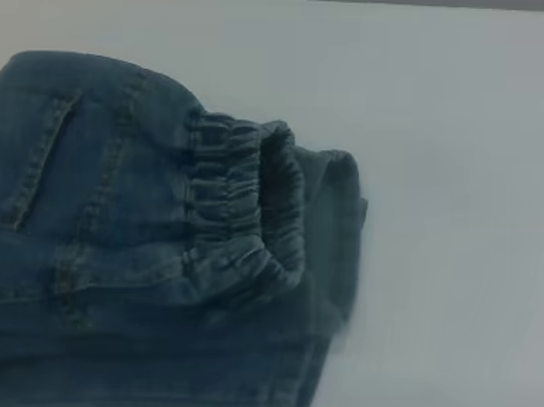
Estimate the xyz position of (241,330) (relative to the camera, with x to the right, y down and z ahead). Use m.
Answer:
(-0.016, 0.066, 0.456)

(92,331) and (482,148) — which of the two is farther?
(482,148)

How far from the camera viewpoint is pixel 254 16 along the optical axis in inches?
29.88

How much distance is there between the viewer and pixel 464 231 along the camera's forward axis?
572 millimetres

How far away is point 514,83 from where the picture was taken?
67.7 centimetres

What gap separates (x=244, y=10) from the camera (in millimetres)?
768

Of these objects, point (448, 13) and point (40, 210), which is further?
point (448, 13)

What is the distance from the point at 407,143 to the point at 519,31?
0.164m

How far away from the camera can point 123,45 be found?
2.413 ft

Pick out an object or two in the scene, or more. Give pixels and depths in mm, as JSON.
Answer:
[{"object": "pants", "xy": [113, 239], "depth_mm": 447}]

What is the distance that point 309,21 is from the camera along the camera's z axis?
0.750 meters

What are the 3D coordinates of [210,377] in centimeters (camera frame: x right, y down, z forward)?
(-3.2, 9.0, 45.5)

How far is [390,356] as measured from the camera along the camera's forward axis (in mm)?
502

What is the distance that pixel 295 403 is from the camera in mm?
456

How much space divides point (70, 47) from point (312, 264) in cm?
34.1

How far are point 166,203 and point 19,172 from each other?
79 mm

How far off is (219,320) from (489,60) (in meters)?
0.360

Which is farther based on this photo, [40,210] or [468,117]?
[468,117]
